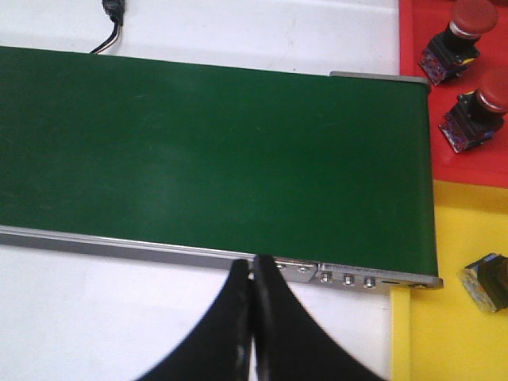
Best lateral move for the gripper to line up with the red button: right.
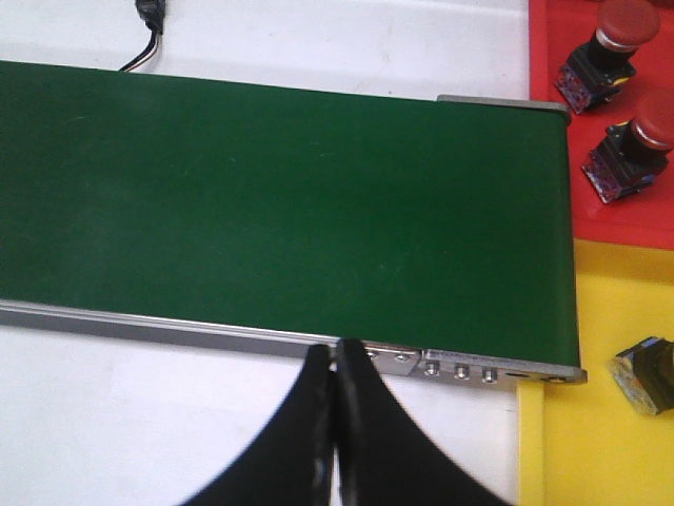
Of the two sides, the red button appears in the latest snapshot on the right.
